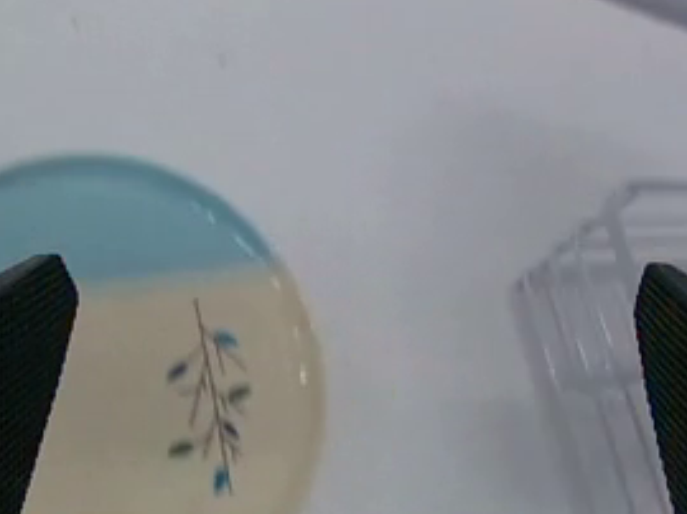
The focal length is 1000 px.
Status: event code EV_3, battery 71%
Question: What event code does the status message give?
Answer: EV_3

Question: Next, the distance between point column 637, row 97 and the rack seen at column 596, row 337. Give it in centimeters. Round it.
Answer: 21 cm.

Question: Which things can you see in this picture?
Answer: Plate, wire rack, white surface, gripper fingers, grey object at the top right edge

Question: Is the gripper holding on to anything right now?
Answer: No, nothing visible

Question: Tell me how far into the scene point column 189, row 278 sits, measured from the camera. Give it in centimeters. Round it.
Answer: 49 cm.

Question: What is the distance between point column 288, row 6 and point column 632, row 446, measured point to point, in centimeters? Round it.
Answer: 34 cm.

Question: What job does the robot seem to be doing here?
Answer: It may be about to put the plate in the wire rack, but the photo doesn't show this for certain.

